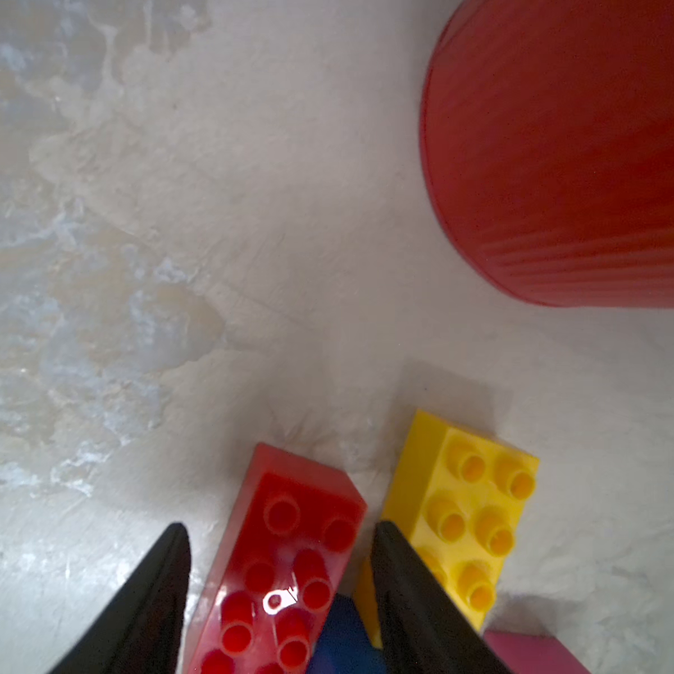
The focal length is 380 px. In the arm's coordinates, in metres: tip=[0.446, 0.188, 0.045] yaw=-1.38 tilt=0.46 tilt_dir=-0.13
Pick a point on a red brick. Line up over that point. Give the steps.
Red brick: at (290, 573)
Going straight down, the gripper lands at: (281, 540)
Error right in the picture ≈ 0.003 m
Error up in the picture ≈ -0.010 m
Picture right, in the arm's axes = (cos(yaw), sin(yaw)) = (cos(-1.38), sin(-1.38)) = (0.190, -0.982)
Picture up, in the arm's axes = (-sin(yaw), cos(yaw)) = (0.982, 0.190)
Move = error right * picture right + error up * picture up = 0.003 * (0.190, -0.982) + (-0.010) * (0.982, 0.190) = (-0.009, -0.005) m
Goal = tip + move = (0.446, 0.188) + (-0.009, -0.005) = (0.437, 0.183) m
Length of the move = sqrt((-0.009)^2 + (-0.005)^2) = 0.010 m
Already lined up (within 0.02 m)? 0.010 < 0.02, so yes
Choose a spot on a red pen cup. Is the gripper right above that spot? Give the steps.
Red pen cup: at (623, 146)
Going straight down, the gripper lands at: (281, 540)
Error right in the picture ≈ 0.055 m
Error up in the picture ≈ 0.082 m
Picture right, in the arm's axes = (cos(yaw), sin(yaw)) = (cos(-1.38), sin(-1.38)) = (0.190, -0.982)
Picture up, in the arm's axes = (-sin(yaw), cos(yaw)) = (0.982, 0.190)
Move = error right * picture right + error up * picture up = 0.055 * (0.190, -0.982) + 0.082 * (0.982, 0.190) = (0.091, -0.038) m
Goal = tip + move = (0.446, 0.188) + (0.091, -0.038) = (0.537, 0.150) m
Length of the move = sqrt(0.091^2 + (-0.038)^2) = 0.099 m
Lined up (within 0.02 m)? 0.099 >= 0.02, so no
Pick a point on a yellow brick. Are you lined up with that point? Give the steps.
Yellow brick: at (466, 513)
Going straight down, the gripper lands at: (281, 540)
Error right in the picture ≈ 0.055 m
Error up in the picture ≈ 0.002 m
Picture right, in the arm's axes = (cos(yaw), sin(yaw)) = (cos(-1.38), sin(-1.38)) = (0.190, -0.982)
Picture up, in the arm's axes = (-sin(yaw), cos(yaw)) = (0.982, 0.190)
Move = error right * picture right + error up * picture up = 0.055 * (0.190, -0.982) + 0.002 * (0.982, 0.190) = (0.012, -0.054) m
Goal = tip + move = (0.446, 0.188) + (0.012, -0.054) = (0.458, 0.134) m
Length of the move = sqrt(0.012^2 + (-0.054)^2) = 0.055 m
Lined up (within 0.02 m)? 0.055 >= 0.02, so no
